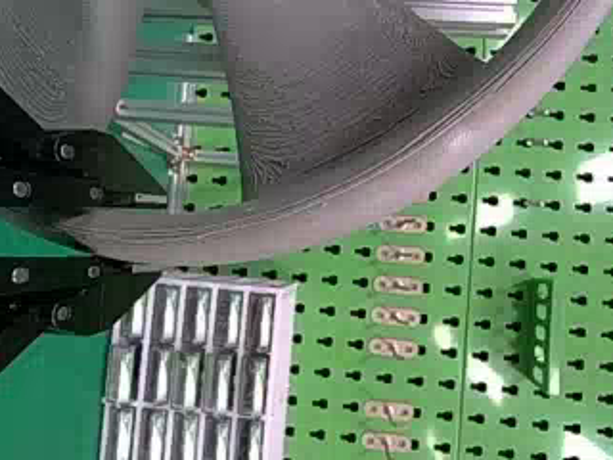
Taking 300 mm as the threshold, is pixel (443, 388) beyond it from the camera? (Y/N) Y.
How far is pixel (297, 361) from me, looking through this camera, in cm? 66.9 cm.
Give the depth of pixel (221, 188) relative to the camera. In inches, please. 27.9 in.
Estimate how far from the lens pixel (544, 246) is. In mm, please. 642 mm.
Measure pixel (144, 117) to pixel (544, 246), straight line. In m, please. 0.608 m.
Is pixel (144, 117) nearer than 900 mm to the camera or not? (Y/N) Y.
